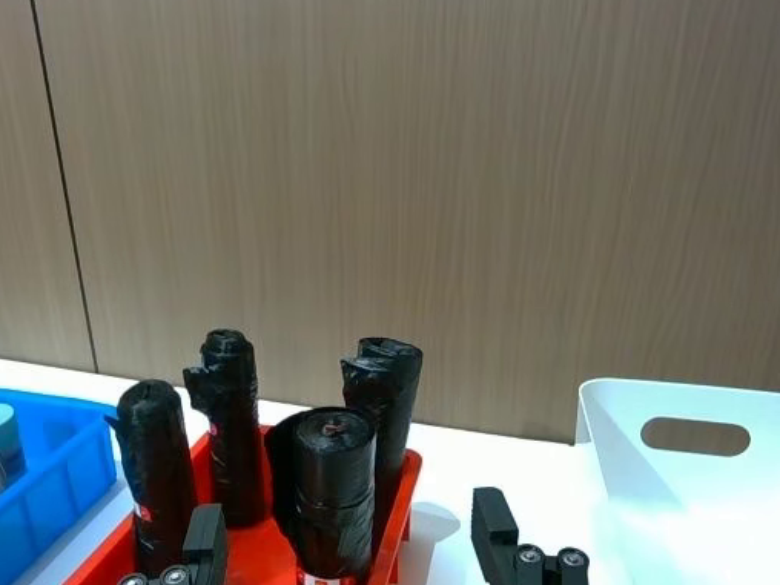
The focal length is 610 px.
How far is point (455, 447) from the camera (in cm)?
59.8
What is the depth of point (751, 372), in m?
0.519
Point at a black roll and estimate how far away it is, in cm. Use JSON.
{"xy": [220, 386], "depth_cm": 43.7}
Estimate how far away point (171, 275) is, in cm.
67.0
